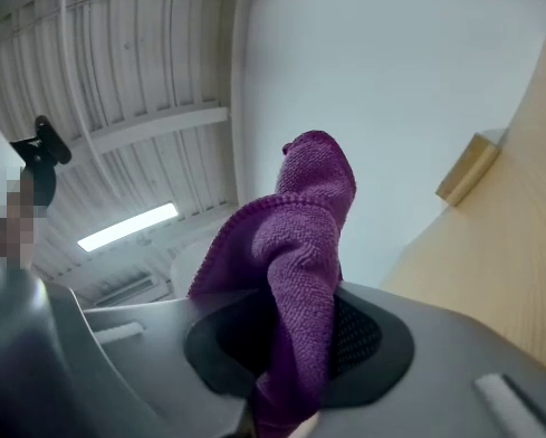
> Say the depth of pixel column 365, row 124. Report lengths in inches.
22.9 in
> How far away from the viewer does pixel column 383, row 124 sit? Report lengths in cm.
51.6 cm
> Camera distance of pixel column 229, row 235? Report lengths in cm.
9.2 cm
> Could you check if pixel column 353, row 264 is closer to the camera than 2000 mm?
yes
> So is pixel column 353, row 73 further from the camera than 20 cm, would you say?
yes
